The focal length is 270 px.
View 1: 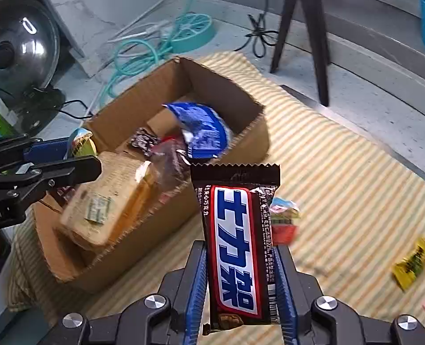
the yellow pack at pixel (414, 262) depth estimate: 184 mm
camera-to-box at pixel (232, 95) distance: 286 mm
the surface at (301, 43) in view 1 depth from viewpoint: 419 mm
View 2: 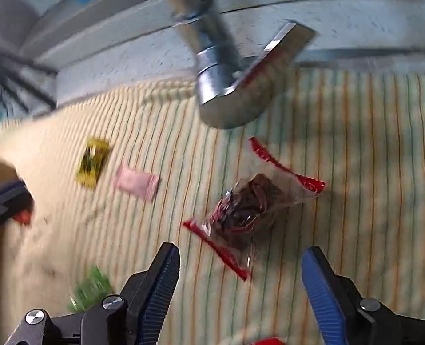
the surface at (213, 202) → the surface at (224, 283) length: 57 mm
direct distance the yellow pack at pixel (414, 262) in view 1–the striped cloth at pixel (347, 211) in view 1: 84 mm
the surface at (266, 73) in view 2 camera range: 150 mm
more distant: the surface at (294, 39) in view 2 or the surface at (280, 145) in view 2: the surface at (280, 145) in view 2
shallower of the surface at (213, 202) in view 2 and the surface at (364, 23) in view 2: the surface at (213, 202) in view 2
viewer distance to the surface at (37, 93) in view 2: 381 mm
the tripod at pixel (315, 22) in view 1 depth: 275 mm
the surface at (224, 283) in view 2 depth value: 171 mm
